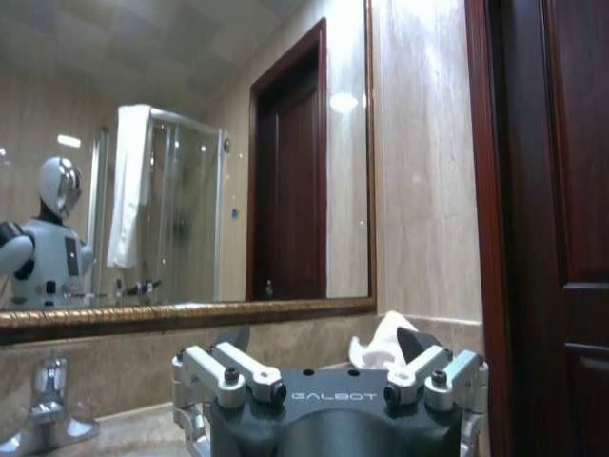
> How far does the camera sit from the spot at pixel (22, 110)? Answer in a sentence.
The range from the camera to the spot at pixel (22, 110) is 6.9 ft.
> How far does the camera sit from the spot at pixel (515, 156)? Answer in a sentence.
The range from the camera to the spot at pixel (515, 156) is 3.5 ft.
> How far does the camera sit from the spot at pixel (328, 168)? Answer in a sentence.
The range from the camera to the spot at pixel (328, 168) is 5.3 ft.
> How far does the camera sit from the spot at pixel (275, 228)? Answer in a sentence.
The range from the camera to the spot at pixel (275, 228) is 6.8 ft.
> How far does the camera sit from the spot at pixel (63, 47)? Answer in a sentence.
The range from the camera to the spot at pixel (63, 47) is 6.9 ft.
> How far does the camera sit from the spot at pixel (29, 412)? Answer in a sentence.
The range from the camera to the spot at pixel (29, 412) is 1.9 ft.
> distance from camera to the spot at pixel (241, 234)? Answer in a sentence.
The z-distance from the camera to the spot at pixel (241, 234) is 7.3 ft.
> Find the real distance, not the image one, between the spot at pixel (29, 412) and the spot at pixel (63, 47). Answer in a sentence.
Taking depth into account, the spot at pixel (29, 412) and the spot at pixel (63, 47) are 7.4 ft apart.
